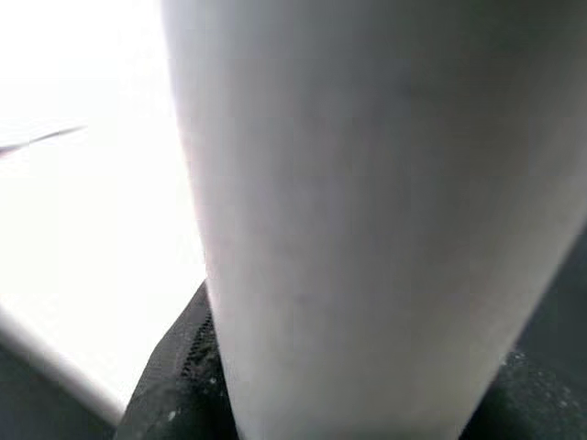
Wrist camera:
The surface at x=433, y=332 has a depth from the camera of 0.052 meters.
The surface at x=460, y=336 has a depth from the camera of 0.054 meters.
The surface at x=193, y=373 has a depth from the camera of 0.060 meters.
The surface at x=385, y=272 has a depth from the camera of 0.047 meters.
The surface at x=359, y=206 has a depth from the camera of 0.043 meters.
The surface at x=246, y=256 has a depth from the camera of 0.051 meters.
